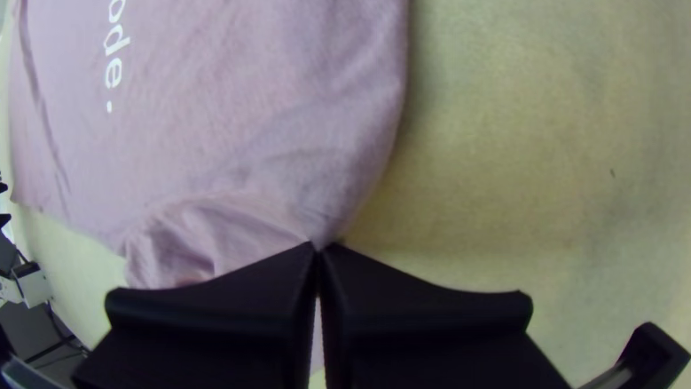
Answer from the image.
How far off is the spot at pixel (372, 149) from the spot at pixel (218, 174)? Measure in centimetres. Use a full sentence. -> Measured in 3D, the distance from the spot at pixel (218, 174) to the spot at pixel (372, 149) is 6.9 centimetres.
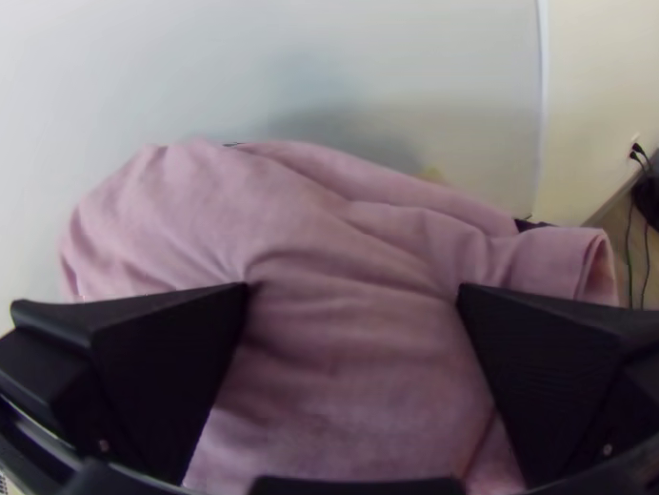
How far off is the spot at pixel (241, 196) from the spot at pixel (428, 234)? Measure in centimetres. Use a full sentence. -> Measured in 3D, the distance from the spot at pixel (428, 234) to the spot at pixel (241, 196) is 7.0 centimetres.
